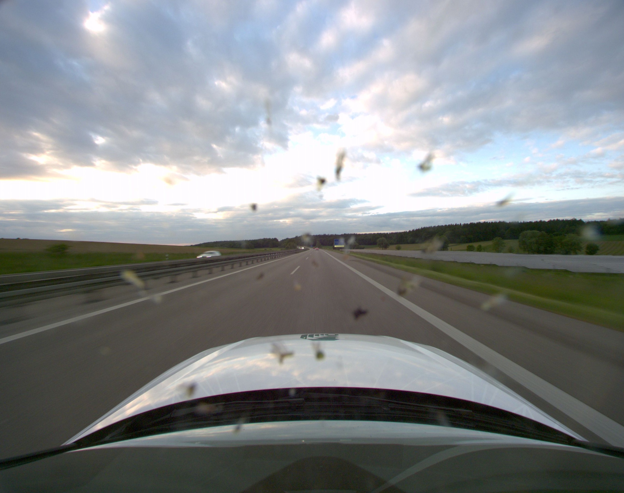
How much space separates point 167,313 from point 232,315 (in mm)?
1669

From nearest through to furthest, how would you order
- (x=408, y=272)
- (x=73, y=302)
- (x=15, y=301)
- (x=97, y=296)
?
1. (x=15, y=301)
2. (x=73, y=302)
3. (x=97, y=296)
4. (x=408, y=272)

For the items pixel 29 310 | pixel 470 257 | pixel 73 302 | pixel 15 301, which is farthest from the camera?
pixel 470 257

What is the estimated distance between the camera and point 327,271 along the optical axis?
47.0ft

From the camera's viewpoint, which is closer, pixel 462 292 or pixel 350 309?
pixel 350 309

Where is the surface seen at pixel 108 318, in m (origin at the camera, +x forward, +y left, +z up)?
(5.25, 4.68, -1.62)

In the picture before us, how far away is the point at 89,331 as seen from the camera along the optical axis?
174 inches

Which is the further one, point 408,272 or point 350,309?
point 408,272

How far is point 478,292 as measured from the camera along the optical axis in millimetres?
7399

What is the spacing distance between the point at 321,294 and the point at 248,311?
2.60 metres

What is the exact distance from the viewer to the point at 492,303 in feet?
19.6

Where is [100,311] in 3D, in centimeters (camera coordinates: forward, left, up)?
(579, 537, -163)

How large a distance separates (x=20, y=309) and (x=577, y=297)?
1575 centimetres

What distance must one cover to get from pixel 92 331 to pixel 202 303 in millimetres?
2366

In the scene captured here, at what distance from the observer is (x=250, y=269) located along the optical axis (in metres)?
17.0

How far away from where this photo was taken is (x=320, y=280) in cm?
1062

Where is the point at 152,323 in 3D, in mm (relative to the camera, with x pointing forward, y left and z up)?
(4820, 3378, -1601)

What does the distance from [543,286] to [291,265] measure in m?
15.8

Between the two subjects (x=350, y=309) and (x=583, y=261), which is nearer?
(x=350, y=309)

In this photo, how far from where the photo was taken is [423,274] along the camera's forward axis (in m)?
11.8

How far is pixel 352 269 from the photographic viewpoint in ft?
51.8

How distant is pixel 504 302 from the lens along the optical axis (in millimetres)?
6083

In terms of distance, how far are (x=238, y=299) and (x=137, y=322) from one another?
253cm
